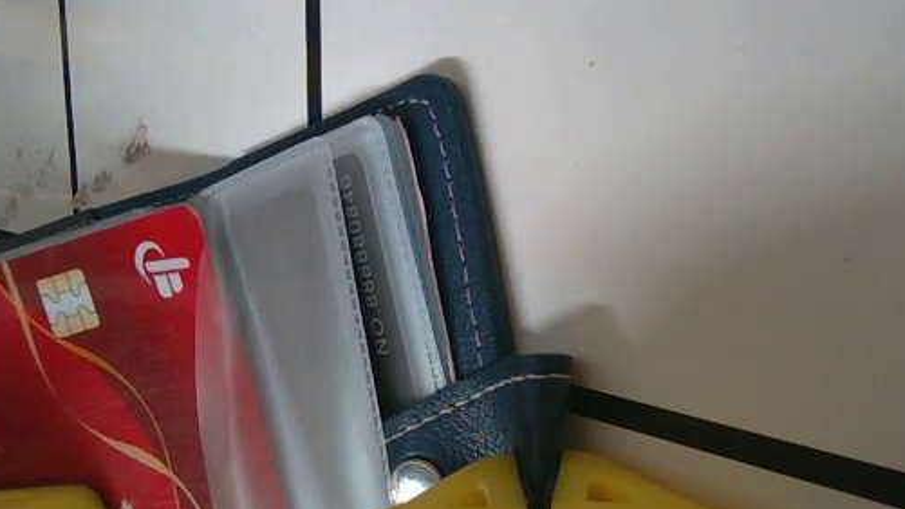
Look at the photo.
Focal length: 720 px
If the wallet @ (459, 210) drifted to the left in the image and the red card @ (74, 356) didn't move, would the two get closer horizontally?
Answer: yes
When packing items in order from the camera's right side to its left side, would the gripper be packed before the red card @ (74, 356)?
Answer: yes
